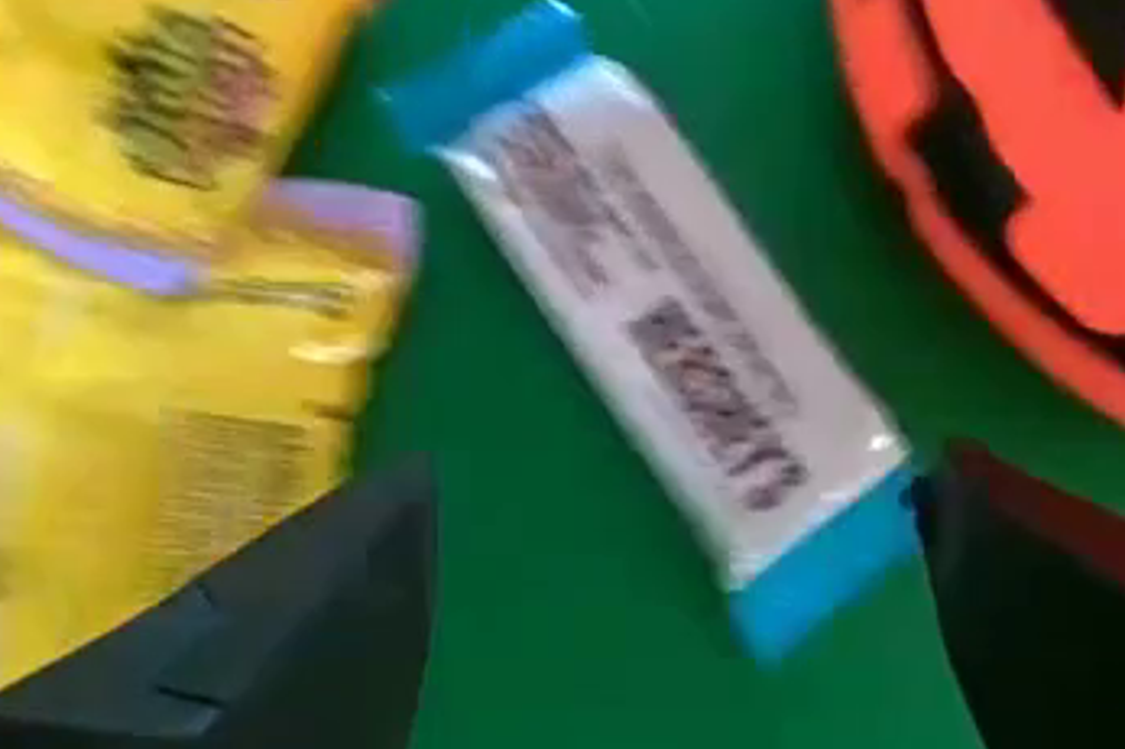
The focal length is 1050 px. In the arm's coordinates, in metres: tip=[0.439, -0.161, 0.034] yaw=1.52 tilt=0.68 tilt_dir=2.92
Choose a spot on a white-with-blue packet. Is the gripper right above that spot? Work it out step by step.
White-with-blue packet: at (653, 325)
Going straight down, the gripper lands at: (633, 525)
Offset right in the picture ≈ 0.001 m
Offset up in the picture ≈ 0.026 m
Picture right, in the arm's axes = (cos(yaw), sin(yaw)) = (cos(1.52), sin(1.52)) = (0.051, 0.999)
Picture up, in the arm's axes = (-sin(yaw), cos(yaw)) = (-0.999, 0.051)
Move = offset right * picture right + offset up * picture up = 0.001 * (0.051, 0.999) + 0.026 * (-0.999, 0.051) = (-0.026, 0.002) m
Goal = tip + move = (0.439, -0.161) + (-0.026, 0.002) = (0.413, -0.159) m
Length of the move = sqrt((-0.026)^2 + 0.002^2) = 0.026 m
Lined up (within 0.02 m)? 0.026 >= 0.02, so no
